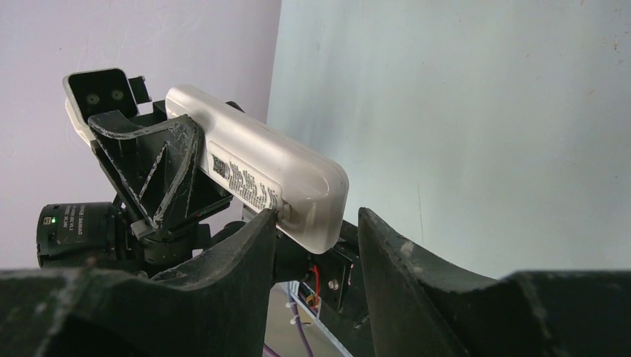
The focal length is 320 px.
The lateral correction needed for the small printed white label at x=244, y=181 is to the left.
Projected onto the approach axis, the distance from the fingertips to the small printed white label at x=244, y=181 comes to 17 mm.
